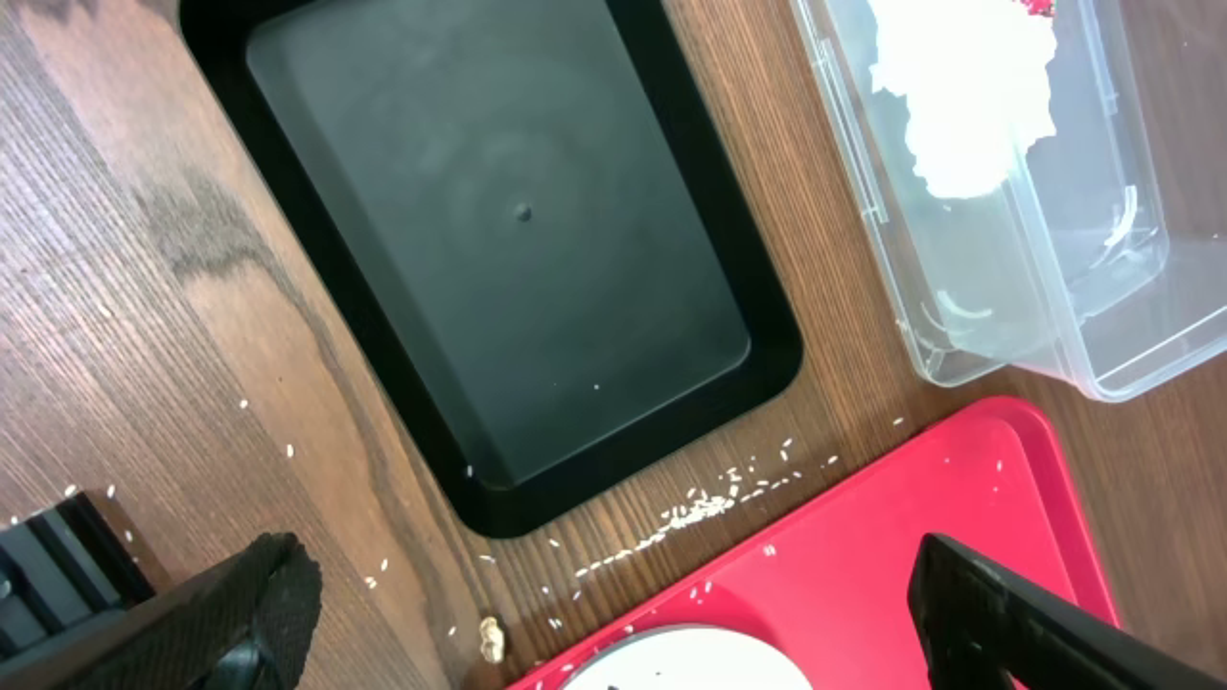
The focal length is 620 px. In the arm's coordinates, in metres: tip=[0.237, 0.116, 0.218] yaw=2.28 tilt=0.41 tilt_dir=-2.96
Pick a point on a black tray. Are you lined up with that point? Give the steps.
Black tray: pixel (480, 133)
Going straight down, the gripper lands at: (517, 365)
Offset right in the picture ≈ -0.017 m
Offset up in the picture ≈ 0.115 m
Picture right, in the arm's axes = (cos(yaw), sin(yaw)) = (cos(2.28), sin(2.28)) = (-0.651, 0.759)
Picture up, in the arm's axes = (-sin(yaw), cos(yaw)) = (-0.759, -0.651)
Move = offset right * picture right + offset up * picture up = -0.017 * (-0.651, 0.759) + 0.115 * (-0.759, -0.651) = (-0.076, -0.088) m
Goal = tip + move = (0.237, 0.116) + (-0.076, -0.088) = (0.161, 0.028) m
Distance to move = sqrt((-0.076)^2 + (-0.088)^2) = 0.116 m
Lined up (within 0.02 m)? 0.116 >= 0.02, so no
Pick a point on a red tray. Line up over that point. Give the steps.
Red tray: pixel (808, 587)
Going straight down, the gripper lands at: (517, 365)
Offset right in the picture ≈ 0.172 m
Offset up in the picture ≈ -0.140 m
Picture right, in the arm's axes = (cos(yaw), sin(yaw)) = (cos(2.28), sin(2.28)) = (-0.651, 0.759)
Picture up, in the arm's axes = (-sin(yaw), cos(yaw)) = (-0.759, -0.651)
Move = offset right * picture right + offset up * picture up = 0.172 * (-0.651, 0.759) + (-0.140) * (-0.759, -0.651) = (-0.006, 0.222) m
Goal = tip + move = (0.237, 0.116) + (-0.006, 0.222) = (0.231, 0.338) m
Distance to move = sqrt((-0.006)^2 + 0.222^2) = 0.222 m
Lined up already (within 0.02 m)? 0.222 >= 0.02, so no
